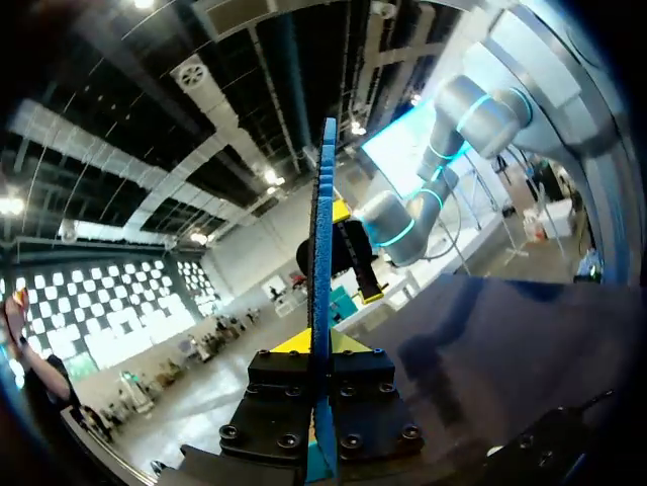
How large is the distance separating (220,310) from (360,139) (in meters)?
8.627

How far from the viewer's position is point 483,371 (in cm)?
30.9

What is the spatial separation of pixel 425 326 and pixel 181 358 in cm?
832.2

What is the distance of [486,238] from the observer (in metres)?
2.423

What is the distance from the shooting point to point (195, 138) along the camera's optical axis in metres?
4.099

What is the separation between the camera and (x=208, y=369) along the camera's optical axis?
5.494m

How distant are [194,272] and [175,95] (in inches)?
289.56

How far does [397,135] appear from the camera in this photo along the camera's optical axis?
1737 millimetres

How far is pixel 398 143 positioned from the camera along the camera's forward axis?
5.750 feet

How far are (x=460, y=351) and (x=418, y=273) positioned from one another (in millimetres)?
2776

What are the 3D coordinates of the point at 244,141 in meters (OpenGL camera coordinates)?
(-2.077, 2.859, -4.956)

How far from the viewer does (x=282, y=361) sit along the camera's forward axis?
0.262ft

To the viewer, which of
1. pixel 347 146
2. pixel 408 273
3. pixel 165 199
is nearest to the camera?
pixel 408 273

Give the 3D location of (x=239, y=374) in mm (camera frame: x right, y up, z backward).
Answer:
(-1879, -2862, -3998)

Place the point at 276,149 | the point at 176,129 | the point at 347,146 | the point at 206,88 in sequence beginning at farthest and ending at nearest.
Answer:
the point at 347,146, the point at 276,149, the point at 176,129, the point at 206,88

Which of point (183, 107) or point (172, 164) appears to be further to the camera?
point (172, 164)

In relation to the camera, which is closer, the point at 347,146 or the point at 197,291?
the point at 347,146

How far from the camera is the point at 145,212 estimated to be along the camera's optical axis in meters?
4.539

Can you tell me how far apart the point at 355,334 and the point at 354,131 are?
7389 mm

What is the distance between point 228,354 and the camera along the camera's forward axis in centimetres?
610.8

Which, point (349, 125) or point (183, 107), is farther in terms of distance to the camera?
point (349, 125)

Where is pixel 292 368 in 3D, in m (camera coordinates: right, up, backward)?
(-0.012, -0.048, -0.076)

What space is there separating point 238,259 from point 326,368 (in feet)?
28.636
